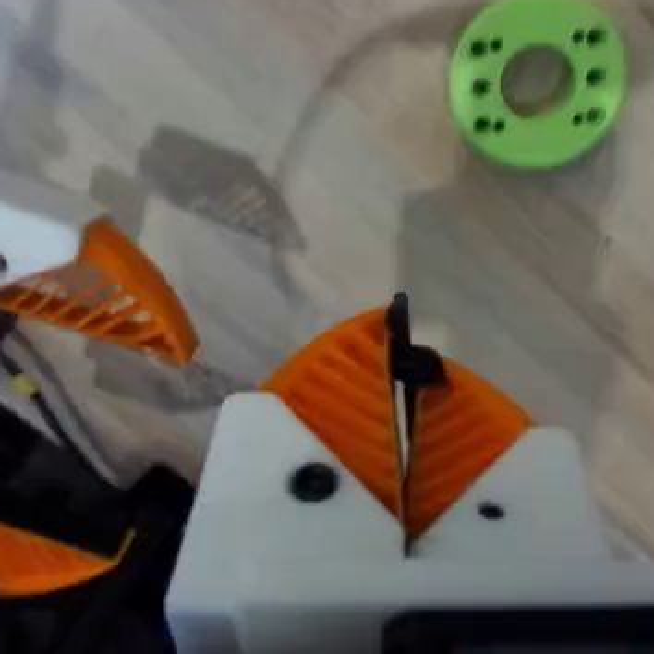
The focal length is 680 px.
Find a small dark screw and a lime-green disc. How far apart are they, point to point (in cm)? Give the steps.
Small dark screw: at (313, 479), depth ≈ 13.8 cm
Lime-green disc: at (538, 139), depth ≈ 34.8 cm
Gap across the image ≈ 15.3 cm
Depth gap = 34.8 - 13.8 = 21.0 cm
Straight-line distance = sqrt(gap across the image^2 + depth gap^2) = sqrt(15.3^2 + 21.0^2) = 26.0 cm
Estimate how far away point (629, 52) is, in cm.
34.7
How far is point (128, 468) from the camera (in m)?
0.47
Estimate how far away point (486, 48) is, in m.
0.34
